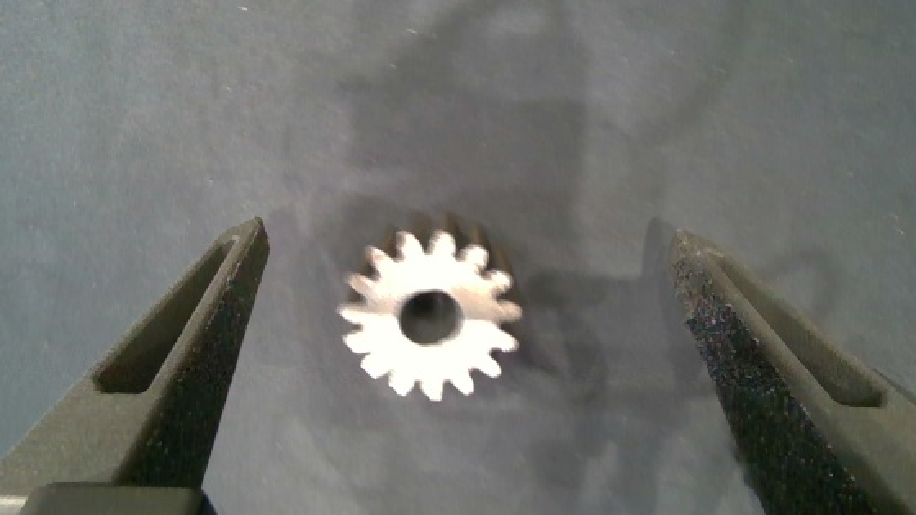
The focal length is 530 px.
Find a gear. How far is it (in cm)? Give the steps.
Position in the image: (440, 277)
Endpoints: (389, 378), (475, 245)
Span in pixels = √((475 − 389)² + (378 − 245)²) = 158 px
Real span ≈ 4.0 cm
Depth = focal length × real span ÷ span in pixels = 530 × 4.0 ÷ 158 = 13.4 cm
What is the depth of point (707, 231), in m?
0.143
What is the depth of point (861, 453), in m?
0.068
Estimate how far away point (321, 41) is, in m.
0.135
